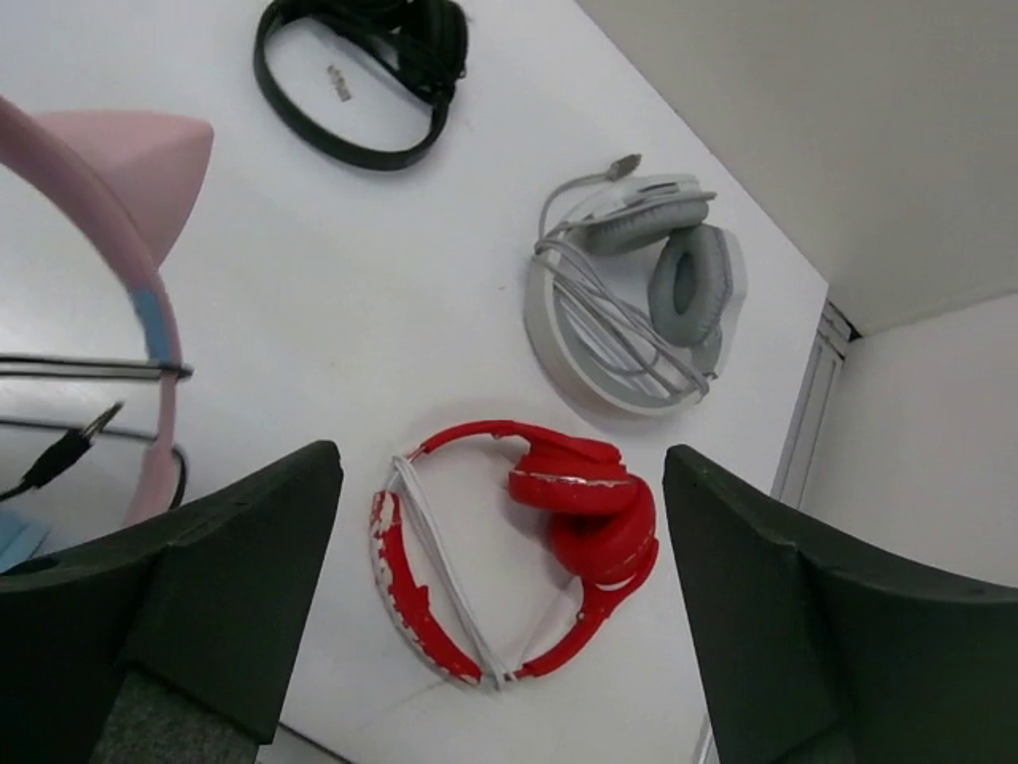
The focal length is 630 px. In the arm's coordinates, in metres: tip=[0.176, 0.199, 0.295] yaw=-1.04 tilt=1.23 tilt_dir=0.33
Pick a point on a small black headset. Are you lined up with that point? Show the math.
Small black headset: pixel (425, 31)
Where the gripper would land if lowered straight down: (292, 527)
Gap right in the picture: about 0.047 m
Gap up in the picture: about 0.372 m
Picture right, in the arm's axes = (cos(yaw), sin(yaw)) = (cos(-1.04), sin(-1.04)) = (0.506, -0.862)
Picture up, in the arm's axes = (-sin(yaw), cos(yaw)) = (0.862, 0.506)
Move = gap right * picture right + gap up * picture up = 0.047 * (0.506, -0.862) + 0.372 * (0.862, 0.506) = (0.344, 0.148) m
New position = tip + move = (0.176, 0.199) + (0.344, 0.148) = (0.520, 0.347) m
Distance to move = sqrt(0.344^2 + 0.148^2) = 0.374 m
Lined up (within 0.02 m)? 0.374 >= 0.02, so no
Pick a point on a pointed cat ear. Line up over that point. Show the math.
Pointed cat ear: pixel (150, 158)
Where the gripper would land if lowered straight down: (292, 527)
Gap right in the picture: about -0.088 m
Gap up in the picture: about 0.087 m
Picture right, in the arm's axes = (cos(yaw), sin(yaw)) = (cos(-1.04), sin(-1.04)) = (0.506, -0.862)
Picture up, in the arm's axes = (-sin(yaw), cos(yaw)) = (0.862, 0.506)
Move = gap right * picture right + gap up * picture up = -0.088 * (0.506, -0.862) + 0.087 * (0.862, 0.506) = (0.030, 0.120) m
New position = tip + move = (0.176, 0.199) + (0.030, 0.120) = (0.206, 0.319) m
Distance to move = sqrt(0.030^2 + 0.120^2) = 0.124 m
Lined up before moving (within 0.02 m)? 0.124 >= 0.02, so no
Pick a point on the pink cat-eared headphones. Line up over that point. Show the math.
Pink cat-eared headphones: pixel (121, 171)
Where the gripper would land if lowered straight down: (292, 527)
Gap right in the picture: about -0.094 m
Gap up in the picture: about 0.079 m
Picture right, in the arm's axes = (cos(yaw), sin(yaw)) = (cos(-1.04), sin(-1.04)) = (0.506, -0.862)
Picture up, in the arm's axes = (-sin(yaw), cos(yaw)) = (0.862, 0.506)
Move = gap right * picture right + gap up * picture up = -0.094 * (0.506, -0.862) + 0.079 * (0.862, 0.506) = (0.021, 0.121) m
New position = tip + move = (0.176, 0.199) + (0.021, 0.121) = (0.197, 0.320) m
Distance to move = sqrt(0.021^2 + 0.121^2) = 0.123 m
Lined up before moving (within 0.02 m)? 0.123 >= 0.02, so no
